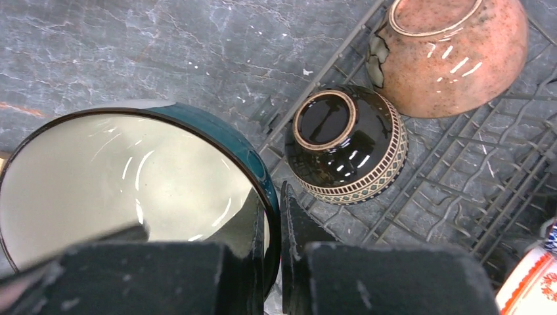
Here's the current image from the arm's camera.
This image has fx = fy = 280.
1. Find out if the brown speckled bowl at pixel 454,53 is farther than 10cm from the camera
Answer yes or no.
yes
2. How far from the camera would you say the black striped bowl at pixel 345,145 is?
21.2cm
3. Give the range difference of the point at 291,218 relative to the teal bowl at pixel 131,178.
-5.2cm
